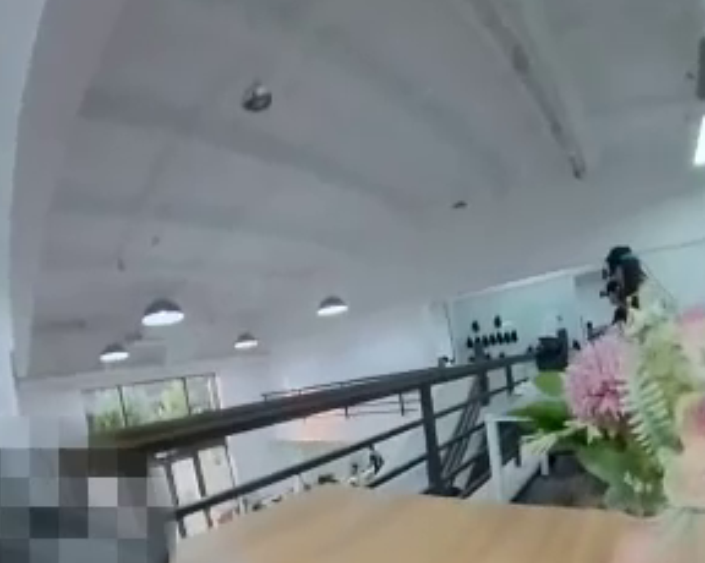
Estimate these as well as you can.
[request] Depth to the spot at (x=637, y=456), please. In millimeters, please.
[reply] 223 mm
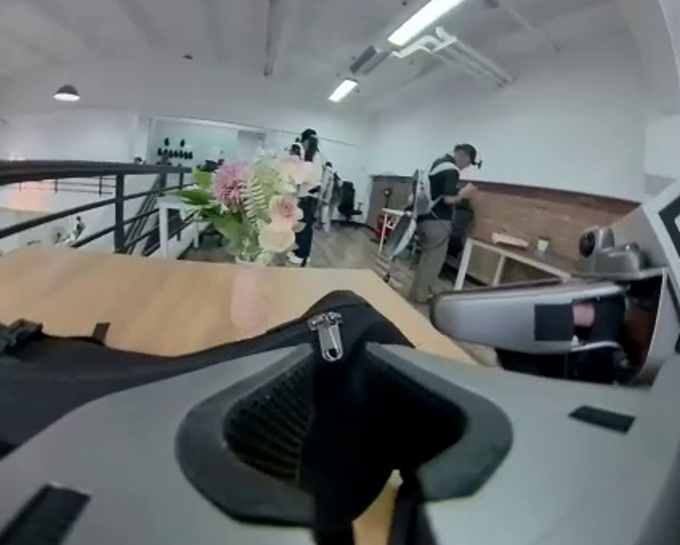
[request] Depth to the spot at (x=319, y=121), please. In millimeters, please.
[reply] 4813 mm
